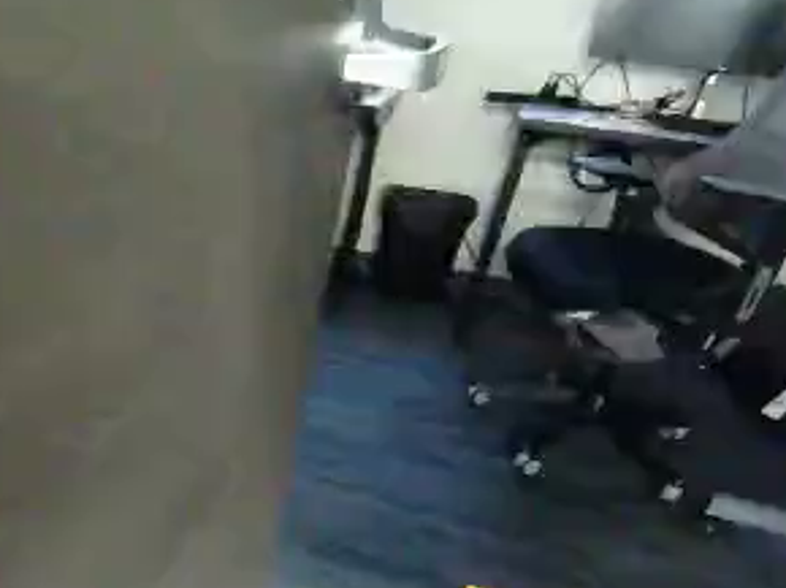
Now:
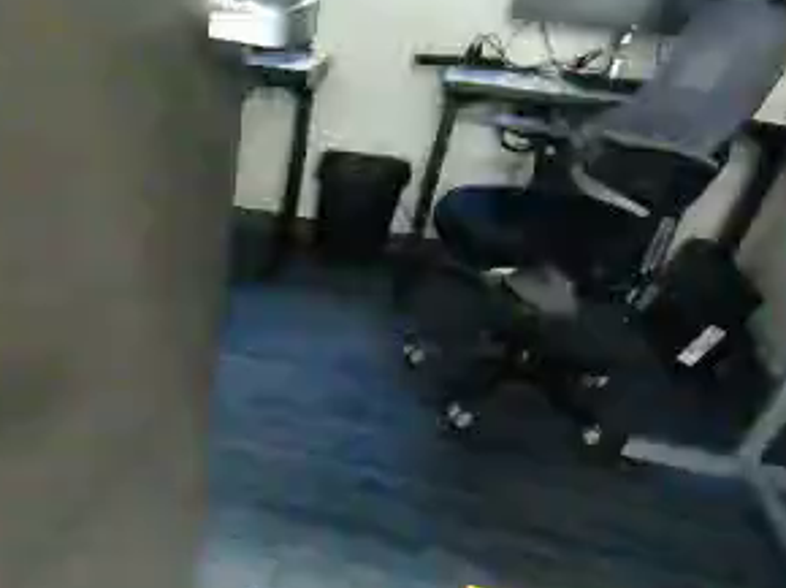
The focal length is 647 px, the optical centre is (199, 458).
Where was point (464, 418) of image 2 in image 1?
[532, 467]
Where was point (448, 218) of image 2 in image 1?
[521, 258]
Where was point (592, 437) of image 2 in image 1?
[672, 494]
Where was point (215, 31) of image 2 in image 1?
[348, 71]
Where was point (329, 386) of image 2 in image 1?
[389, 426]
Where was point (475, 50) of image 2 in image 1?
[550, 88]
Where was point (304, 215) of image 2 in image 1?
[364, 249]
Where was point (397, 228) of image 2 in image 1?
[460, 266]
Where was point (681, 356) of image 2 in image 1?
[766, 410]
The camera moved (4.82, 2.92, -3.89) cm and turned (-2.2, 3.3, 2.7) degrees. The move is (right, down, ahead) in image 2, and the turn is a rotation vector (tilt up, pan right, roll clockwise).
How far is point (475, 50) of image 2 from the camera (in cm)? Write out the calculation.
Match in image 1: (550, 88)
Lens distortion: small
Without the rotation = (550, 88) rotated by (2.2, -3.3, -2.7) degrees = (493, 50)
Parallax in x = 493 - 475 = 18 px
Pixels from centre = 493 - 199 = 294 px
Depth = (focal length * move right - pixels from centre * move ahead) / parallax = (647 * 4.82 - 294 * (-3.89)) / 18 = (3118.54 - (-1143.66)) / 18 = 4262.2 / 18 = 236.8 cm
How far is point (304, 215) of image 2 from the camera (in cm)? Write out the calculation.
Match in image 1: (364, 249)
Lens distortion: small
Without the rotation = (364, 249) rotated by (2.2, -3.3, -2.7) degrees = (316, 217)
Parallax in x = 316 - 304 = 12 px
Pixels from centre = 316 - 199 = 117 px
Depth = (focal length * move right - pixels from centre * move ahead) / parallax = (647 * 4.82 - 117 * (-3.89)) / 12 = (3118.54 - (-455.13)) / 12 = 3573.67 / 12 = 297.8 cm
